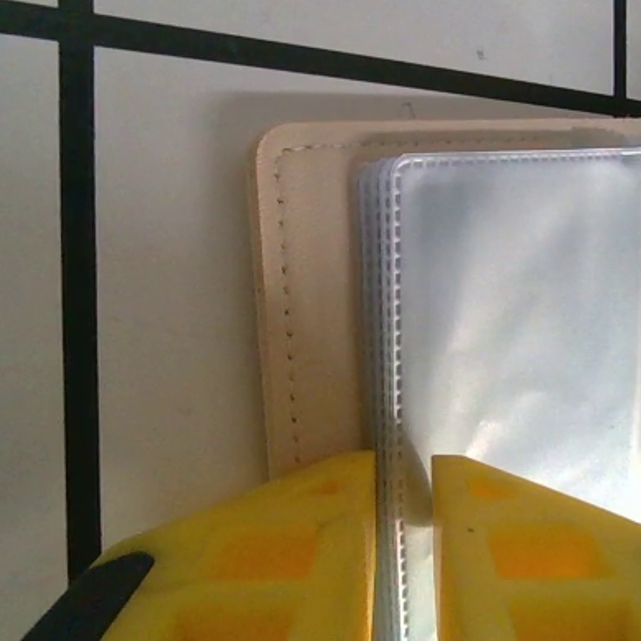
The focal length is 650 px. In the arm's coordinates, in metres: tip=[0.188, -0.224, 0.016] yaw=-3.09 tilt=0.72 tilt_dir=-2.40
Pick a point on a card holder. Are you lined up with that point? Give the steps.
Card holder: pixel (597, 320)
Spot straight below the gripper: (398, 485)
Error right in the image ~ 0.043 m
Error up in the image ~ 0.020 m
Image right, in the arm's axes = (cos(yaw), sin(yaw)) = (cos(-3.09), sin(-3.09)) = (-0.999, -0.052)
Image up, in the arm's axes = (-sin(yaw), cos(yaw)) = (0.052, -0.999)
Move = error right * image right + error up * image up = 0.043 * (-0.999, -0.052) + 0.020 * (0.052, -0.999) = (-0.042, -0.022) m
Target = tip + move = (0.188, -0.224) + (-0.042, -0.022) = (0.146, -0.246) m
Distance to move = sqrt((-0.042)**2 + (-0.022)**2) = 0.047 m
Lined up (within 0.02 m)? 0.047 >= 0.02, so no
